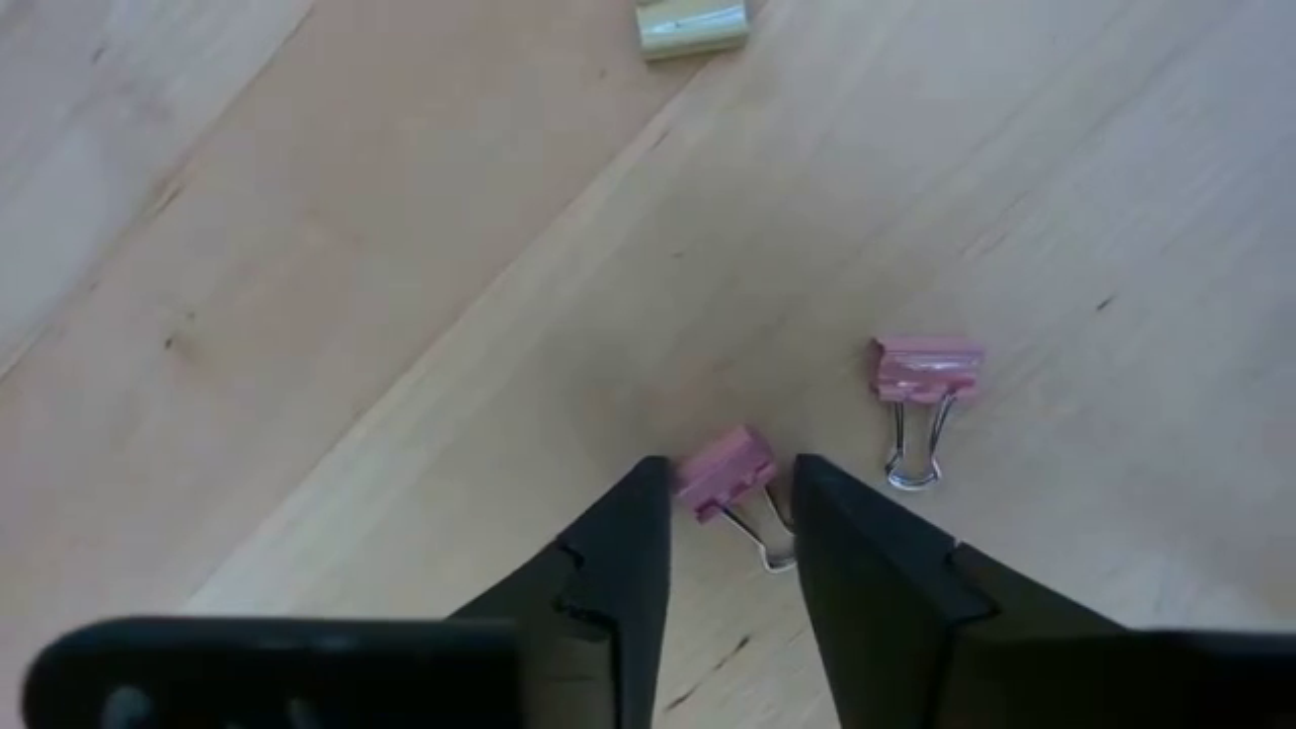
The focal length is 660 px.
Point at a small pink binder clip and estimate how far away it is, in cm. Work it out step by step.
Pixel: (928, 365)
Endpoints: (928, 337), (928, 487)
Apparent size = 487 - 337 = 150 px
True size ≈ 2.2 cm
Depth = focal length · true size / apparent size = 660 · 2.2 / 150 = 9.7 cm
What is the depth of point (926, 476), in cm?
9.7
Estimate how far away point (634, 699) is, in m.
0.076
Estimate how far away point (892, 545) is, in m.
0.072
